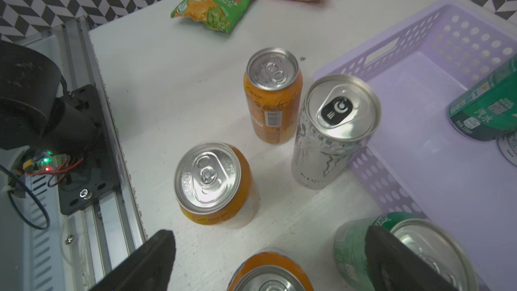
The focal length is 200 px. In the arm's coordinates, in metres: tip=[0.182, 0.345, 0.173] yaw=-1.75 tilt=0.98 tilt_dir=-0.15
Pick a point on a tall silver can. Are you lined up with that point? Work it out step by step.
Tall silver can: pixel (327, 131)
Where the gripper would land if lowered vertically: (264, 240)
Offset right in the picture ~ 0.045 m
Offset up in the picture ~ 0.059 m
Picture right, in the arm's axes = (cos(yaw), sin(yaw)) = (cos(-1.75), sin(-1.75)) = (-0.178, -0.984)
Picture up, in the arm's axes = (-sin(yaw), cos(yaw)) = (0.984, -0.178)
Move = offset right * picture right + offset up * picture up = 0.045 * (-0.178, -0.984) + 0.059 * (0.984, -0.178) = (0.050, -0.055) m
Goal = tip + move = (0.182, 0.345) + (0.050, -0.055) = (0.232, 0.290) m
Length of the move = sqrt(0.050**2 + (-0.055)**2) = 0.074 m
Lined up (within 0.02 m)? 0.074 >= 0.02, so no
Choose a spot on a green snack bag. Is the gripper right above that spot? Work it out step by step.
Green snack bag: pixel (214, 9)
Where the gripper would land if lowered vertically: (264, 240)
Offset right in the picture ~ -0.090 m
Offset up in the picture ~ 0.345 m
Picture right, in the arm's axes = (cos(yaw), sin(yaw)) = (cos(-1.75), sin(-1.75)) = (-0.178, -0.984)
Picture up, in the arm's axes = (-sin(yaw), cos(yaw)) = (0.984, -0.178)
Move = offset right * picture right + offset up * picture up = -0.090 * (-0.178, -0.984) + 0.345 * (0.984, -0.178) = (0.355, 0.027) m
Goal = tip + move = (0.182, 0.345) + (0.355, 0.027) = (0.537, 0.372) m
Length of the move = sqrt(0.355**2 + 0.027**2) = 0.356 m
Lined up (within 0.02 m)? 0.356 >= 0.02, so no
